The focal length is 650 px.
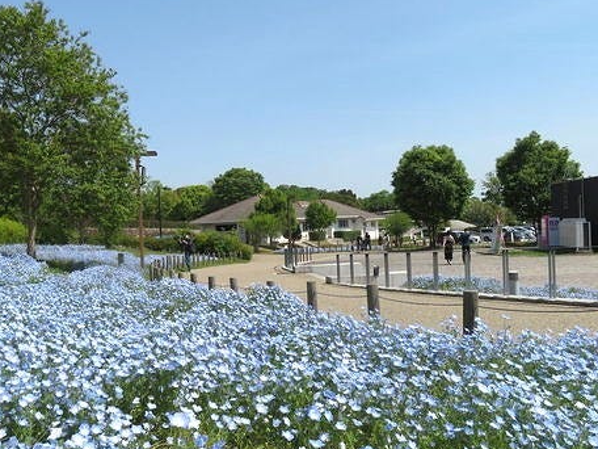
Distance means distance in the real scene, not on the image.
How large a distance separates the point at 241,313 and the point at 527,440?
4877mm

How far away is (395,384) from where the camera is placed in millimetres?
4273

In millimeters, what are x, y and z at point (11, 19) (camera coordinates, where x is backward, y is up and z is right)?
(-21628, 6911, -9699)

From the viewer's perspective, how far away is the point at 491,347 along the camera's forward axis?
5.61m

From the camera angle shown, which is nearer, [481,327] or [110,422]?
[110,422]

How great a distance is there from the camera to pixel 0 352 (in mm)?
4867

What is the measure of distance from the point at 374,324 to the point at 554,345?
1780 mm

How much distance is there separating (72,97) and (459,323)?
17.1 meters

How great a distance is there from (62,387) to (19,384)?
0.26 m

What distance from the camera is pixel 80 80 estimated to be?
22.4 metres

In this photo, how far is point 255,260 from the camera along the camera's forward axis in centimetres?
4101

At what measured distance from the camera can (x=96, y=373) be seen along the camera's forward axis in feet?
14.6

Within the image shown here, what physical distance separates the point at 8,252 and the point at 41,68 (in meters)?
7.02

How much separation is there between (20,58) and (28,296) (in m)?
15.6

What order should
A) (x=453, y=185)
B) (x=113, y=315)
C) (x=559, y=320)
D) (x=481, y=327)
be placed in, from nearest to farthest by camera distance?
(x=481, y=327), (x=113, y=315), (x=559, y=320), (x=453, y=185)

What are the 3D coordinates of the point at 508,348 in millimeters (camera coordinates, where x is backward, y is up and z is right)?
(-5744, -1085, 1822)

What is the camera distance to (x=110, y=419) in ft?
12.2

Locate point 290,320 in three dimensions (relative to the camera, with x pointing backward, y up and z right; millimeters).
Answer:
(-7115, -1061, -96)

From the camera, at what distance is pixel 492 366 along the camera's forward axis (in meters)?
5.04

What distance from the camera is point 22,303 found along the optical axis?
311 inches

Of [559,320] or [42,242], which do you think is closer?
[559,320]

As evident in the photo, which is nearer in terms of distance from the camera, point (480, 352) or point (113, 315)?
point (480, 352)

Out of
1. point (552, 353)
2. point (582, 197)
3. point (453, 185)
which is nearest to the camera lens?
point (552, 353)
